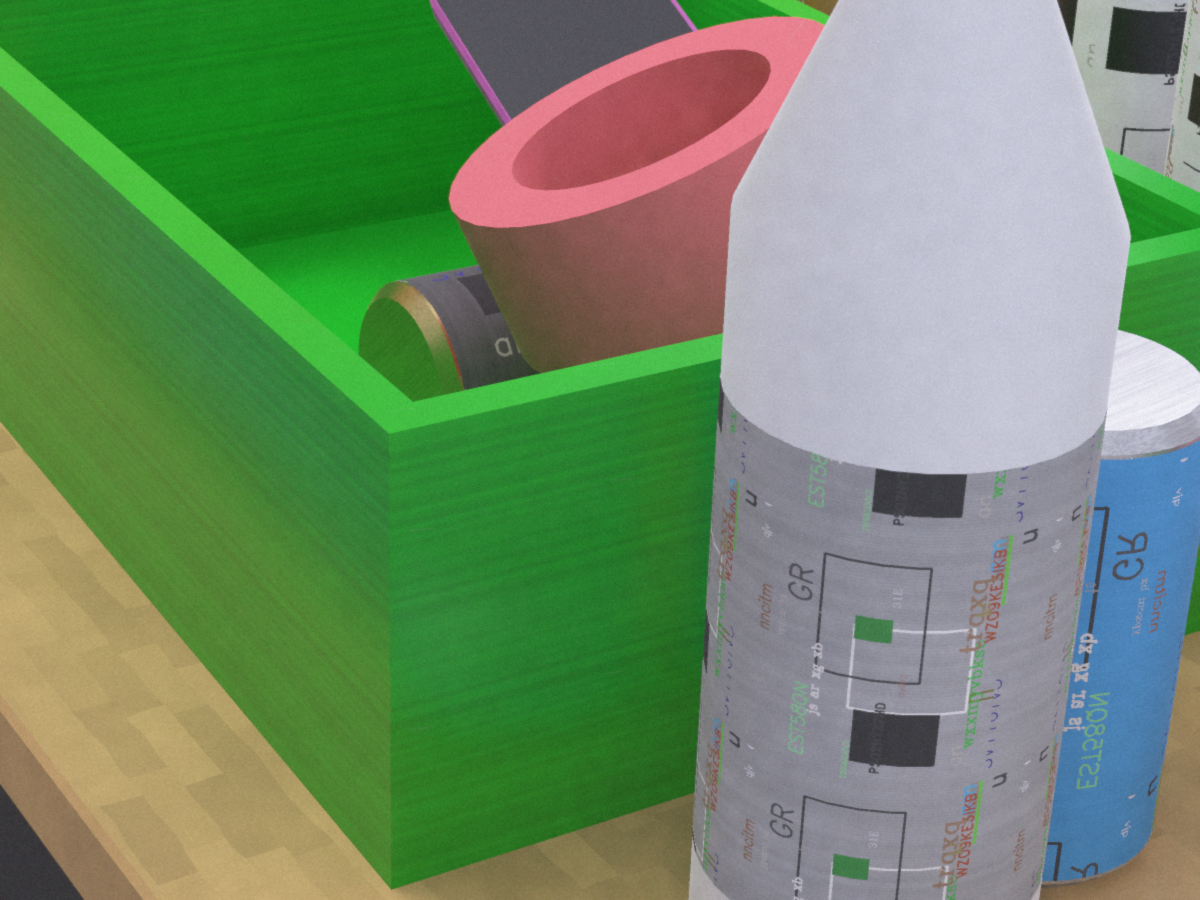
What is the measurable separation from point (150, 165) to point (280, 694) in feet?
1.05

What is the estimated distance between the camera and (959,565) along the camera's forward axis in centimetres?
47.7

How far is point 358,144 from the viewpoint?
93.9 centimetres

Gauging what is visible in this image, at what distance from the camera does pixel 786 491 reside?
0.48 metres

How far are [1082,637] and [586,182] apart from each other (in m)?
0.23

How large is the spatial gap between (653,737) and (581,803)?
0.078 ft

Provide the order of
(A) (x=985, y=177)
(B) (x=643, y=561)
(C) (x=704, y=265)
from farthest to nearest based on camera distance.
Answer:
(C) (x=704, y=265)
(B) (x=643, y=561)
(A) (x=985, y=177)

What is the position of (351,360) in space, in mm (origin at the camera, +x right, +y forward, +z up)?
(-56, 574, 20)

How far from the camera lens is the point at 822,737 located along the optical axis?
499 millimetres

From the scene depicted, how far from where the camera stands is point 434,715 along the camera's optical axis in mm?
581

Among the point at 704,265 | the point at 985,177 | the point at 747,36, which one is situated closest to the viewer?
the point at 985,177

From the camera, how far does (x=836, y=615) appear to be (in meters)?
0.49

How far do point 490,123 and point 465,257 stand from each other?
64 mm

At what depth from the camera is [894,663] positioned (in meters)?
0.49

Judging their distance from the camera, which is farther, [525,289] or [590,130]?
[590,130]

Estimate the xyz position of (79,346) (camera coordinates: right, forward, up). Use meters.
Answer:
(-0.147, 0.718, 0.029)

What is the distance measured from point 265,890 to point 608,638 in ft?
0.33

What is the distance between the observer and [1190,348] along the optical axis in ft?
2.18

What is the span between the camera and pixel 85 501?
0.74 metres

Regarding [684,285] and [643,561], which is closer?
[643,561]

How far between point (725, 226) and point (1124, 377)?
4.64 inches

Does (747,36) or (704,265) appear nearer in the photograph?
(704,265)

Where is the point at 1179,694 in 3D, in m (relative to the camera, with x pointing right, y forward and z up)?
(0.156, 0.685, -0.066)
